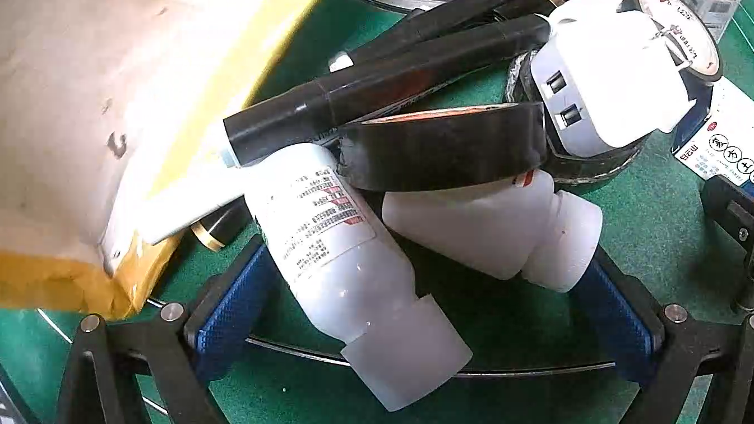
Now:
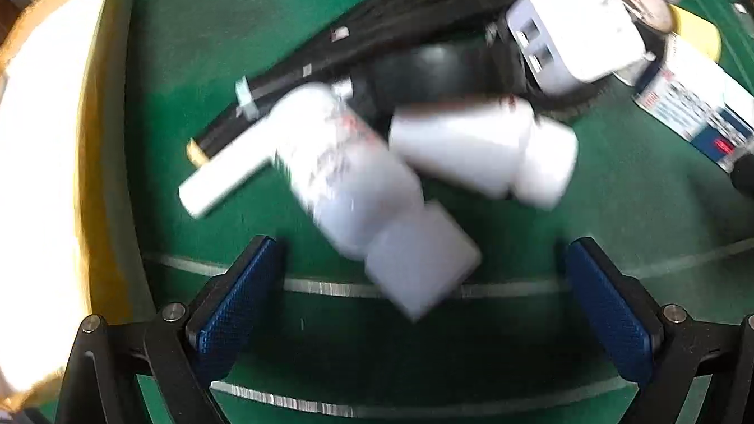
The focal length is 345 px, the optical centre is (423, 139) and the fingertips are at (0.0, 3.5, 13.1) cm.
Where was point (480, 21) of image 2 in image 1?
[500, 57]
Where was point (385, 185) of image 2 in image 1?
[368, 274]
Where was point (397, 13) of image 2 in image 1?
[403, 49]
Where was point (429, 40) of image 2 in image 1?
[441, 83]
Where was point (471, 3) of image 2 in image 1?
[493, 34]
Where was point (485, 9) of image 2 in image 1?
[508, 40]
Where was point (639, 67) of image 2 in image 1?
[679, 117]
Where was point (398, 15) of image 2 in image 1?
[404, 52]
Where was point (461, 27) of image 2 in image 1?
[478, 64]
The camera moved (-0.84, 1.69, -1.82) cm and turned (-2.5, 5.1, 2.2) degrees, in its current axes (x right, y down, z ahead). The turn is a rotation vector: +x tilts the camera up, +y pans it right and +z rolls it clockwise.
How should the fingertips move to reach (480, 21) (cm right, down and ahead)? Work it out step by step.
In image 1: (500, 57)
Lens distortion: too large to triangulate
Depth ≈ 15.4 cm
Right of the camera ≈ 2.7 cm
Down from the camera ≈ -5.6 cm
From the fingertips = (right, down, depth) - fingertips = (2.7, -5.6, 15.4) - (0.0, 3.5, 13.1) = (2.7, -9.1, 2.3) cm
Would the fingertips close on that exact spot? no
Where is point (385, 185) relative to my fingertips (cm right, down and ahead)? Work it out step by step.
In image 1: (368, 274)
Lens distortion: too large to triangulate
Depth ≈ 9.7 cm
Right of the camera = (x - centre x) · depth / focal length = (385 - 423) · 9.7 / 345 = -1.1 cm
Down from the camera = (y - centre y) · depth / focal length = (185 - 139) · 9.7 / 345 = 1.3 cm
From the fingertips = (right, down, depth) - fingertips = (-1.1, 1.3, 9.7) - (0.0, 3.5, 13.1) = (-1.1, -2.2, -3.4) cm
Would the fingertips close on that exact spot? no
